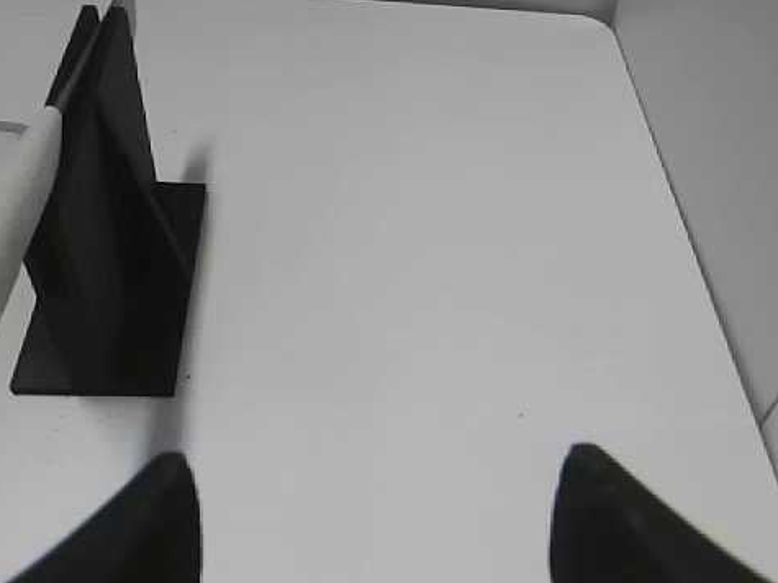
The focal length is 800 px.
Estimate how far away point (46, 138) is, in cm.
31.1
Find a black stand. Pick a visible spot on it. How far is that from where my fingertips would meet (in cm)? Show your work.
Where the fingertips would meet: pixel (381, 514), depth ≈ 12.1 cm
Black stand: pixel (112, 254), depth ≈ 39.0 cm
Ahead = object depth − fingertip depth = 39.0 − 12.1 = 26.9 cm
Right of the fingertips ≈ -13.3 cm
Down from the fingertips ≈ -7.0 cm
Straight-line distance = √(ahead² + right² + down²) = √(26.9² + (-13.3)² + (-7.0)²) = 30.8 cm
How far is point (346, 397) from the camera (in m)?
0.415
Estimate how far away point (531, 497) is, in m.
0.390
